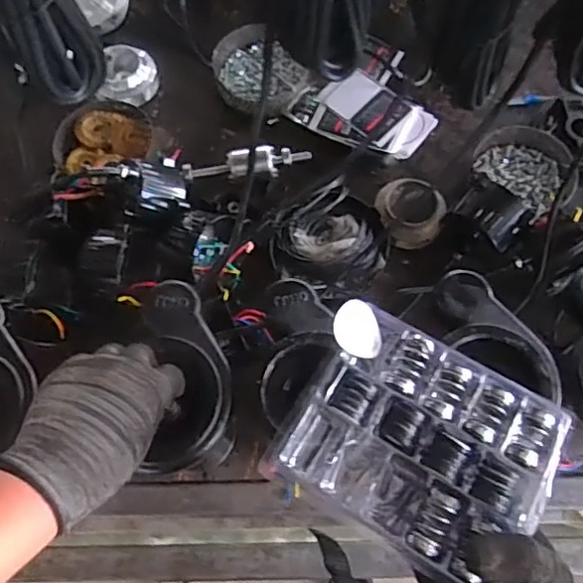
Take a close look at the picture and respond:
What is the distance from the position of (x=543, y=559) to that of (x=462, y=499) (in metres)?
0.058

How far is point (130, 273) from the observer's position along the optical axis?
0.739 metres

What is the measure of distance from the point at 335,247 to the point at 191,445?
0.988 feet

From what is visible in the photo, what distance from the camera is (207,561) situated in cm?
64.2

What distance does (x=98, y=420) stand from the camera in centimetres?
42.1

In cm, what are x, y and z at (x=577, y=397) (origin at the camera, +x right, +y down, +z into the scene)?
(25.1, 9.3, 50.3)

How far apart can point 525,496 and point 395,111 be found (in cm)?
55.1

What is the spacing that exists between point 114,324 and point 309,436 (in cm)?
42.4

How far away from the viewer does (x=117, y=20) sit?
897mm

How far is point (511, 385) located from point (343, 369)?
0.118 m

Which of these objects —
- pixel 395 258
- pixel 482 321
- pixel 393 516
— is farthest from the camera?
pixel 395 258

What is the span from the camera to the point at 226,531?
4.036ft

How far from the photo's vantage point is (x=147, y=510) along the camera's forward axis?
0.668 m

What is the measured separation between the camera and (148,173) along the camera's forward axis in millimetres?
726

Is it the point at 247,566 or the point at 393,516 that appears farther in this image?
the point at 247,566

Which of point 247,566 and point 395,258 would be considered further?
point 395,258

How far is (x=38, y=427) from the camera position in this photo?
42.2 centimetres

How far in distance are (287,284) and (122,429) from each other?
0.683ft

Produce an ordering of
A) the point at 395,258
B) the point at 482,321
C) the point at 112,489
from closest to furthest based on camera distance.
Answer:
1. the point at 112,489
2. the point at 482,321
3. the point at 395,258

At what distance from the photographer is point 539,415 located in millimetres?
386

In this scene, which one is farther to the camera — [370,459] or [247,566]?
[247,566]

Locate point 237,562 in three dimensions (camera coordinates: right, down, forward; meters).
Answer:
(-0.057, 0.291, 0.636)

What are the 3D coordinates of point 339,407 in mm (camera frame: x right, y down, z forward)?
(33, 79, 398)
